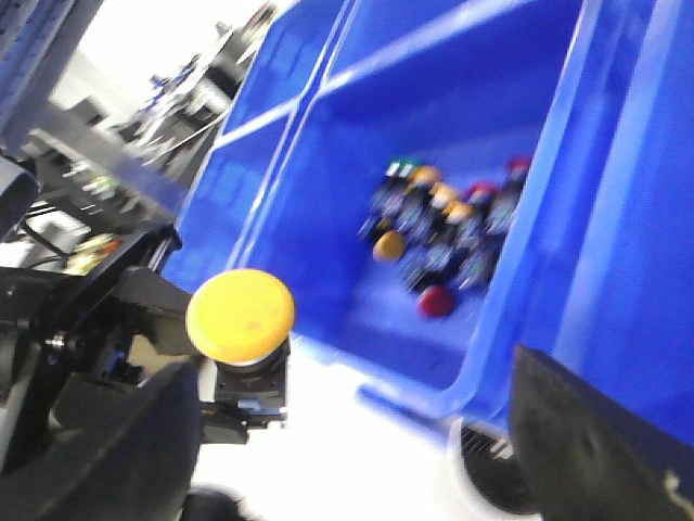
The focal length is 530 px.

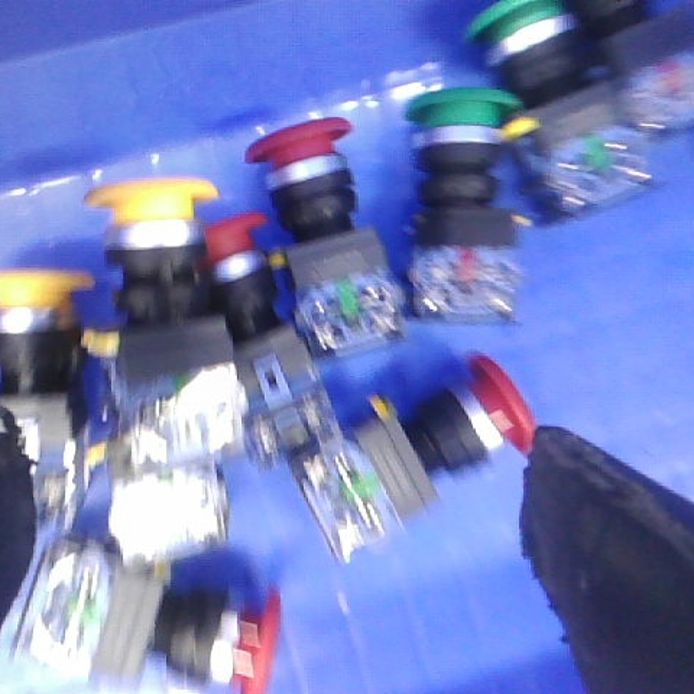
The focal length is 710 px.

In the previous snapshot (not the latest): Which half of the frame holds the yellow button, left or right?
Left
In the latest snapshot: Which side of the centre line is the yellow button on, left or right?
Left
